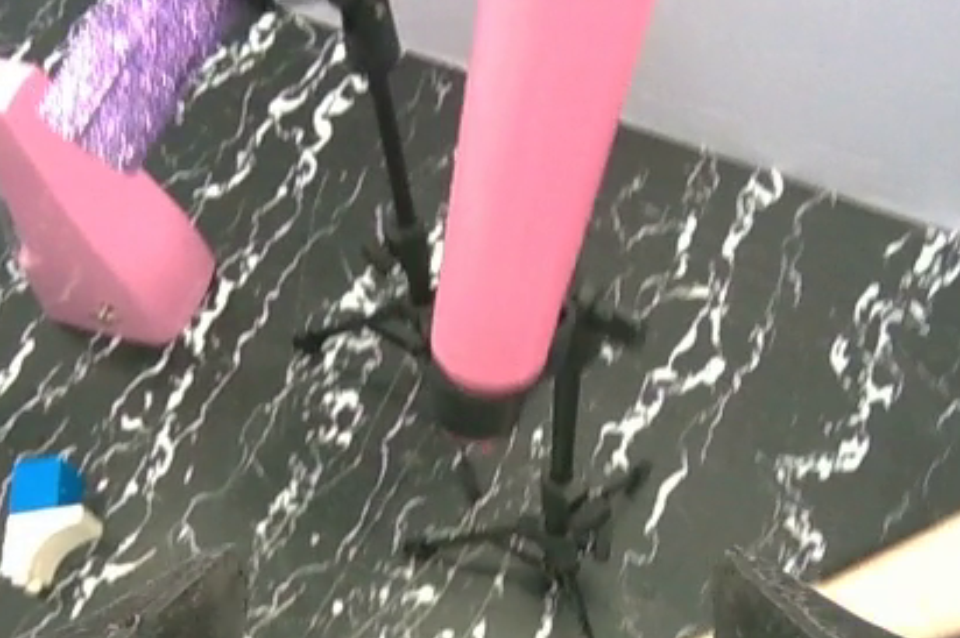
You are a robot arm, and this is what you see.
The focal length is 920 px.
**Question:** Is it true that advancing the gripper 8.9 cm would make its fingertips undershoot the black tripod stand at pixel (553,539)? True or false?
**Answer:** True

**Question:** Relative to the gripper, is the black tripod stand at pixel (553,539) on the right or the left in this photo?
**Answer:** Right

